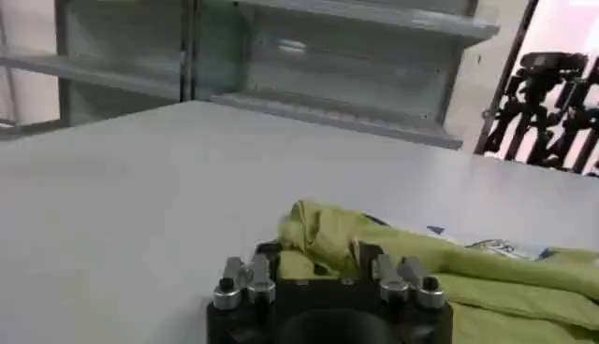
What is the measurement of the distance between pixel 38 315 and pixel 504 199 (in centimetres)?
47.3

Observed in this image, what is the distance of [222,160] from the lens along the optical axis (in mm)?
384

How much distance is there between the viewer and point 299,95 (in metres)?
1.397

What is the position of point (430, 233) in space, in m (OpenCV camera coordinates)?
(0.121, 0.054, 0.288)

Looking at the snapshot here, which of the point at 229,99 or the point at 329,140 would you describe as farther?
the point at 229,99

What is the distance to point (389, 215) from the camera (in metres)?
0.311

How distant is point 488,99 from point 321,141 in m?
0.691

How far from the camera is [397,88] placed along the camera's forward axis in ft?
4.452

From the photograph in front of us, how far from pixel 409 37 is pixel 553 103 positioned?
589 millimetres

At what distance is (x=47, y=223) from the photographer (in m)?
0.216

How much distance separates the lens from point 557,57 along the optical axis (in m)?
0.998

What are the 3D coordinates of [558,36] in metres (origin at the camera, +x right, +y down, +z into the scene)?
(1.169, -0.631, 1.392)

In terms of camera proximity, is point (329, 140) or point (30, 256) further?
point (329, 140)

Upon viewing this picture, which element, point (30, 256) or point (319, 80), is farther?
point (319, 80)

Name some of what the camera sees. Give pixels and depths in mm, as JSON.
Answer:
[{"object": "lime T-shirt", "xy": [450, 270], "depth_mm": 221}, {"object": "white table", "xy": [139, 188], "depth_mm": 286}]

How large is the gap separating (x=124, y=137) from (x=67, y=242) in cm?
23.8

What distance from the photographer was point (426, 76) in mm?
1320

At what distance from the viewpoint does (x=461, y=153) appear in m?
0.610
